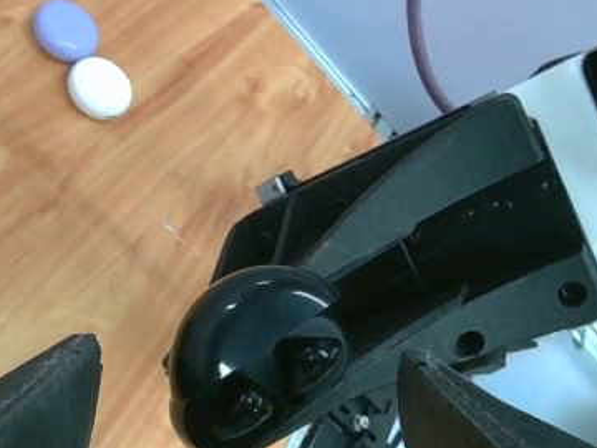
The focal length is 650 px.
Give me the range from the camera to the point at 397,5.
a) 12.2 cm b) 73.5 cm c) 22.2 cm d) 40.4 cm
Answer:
b
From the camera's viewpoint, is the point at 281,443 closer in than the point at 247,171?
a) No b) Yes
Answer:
b
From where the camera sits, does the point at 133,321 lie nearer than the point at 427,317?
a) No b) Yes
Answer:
a
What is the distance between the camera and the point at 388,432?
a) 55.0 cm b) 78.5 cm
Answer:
a
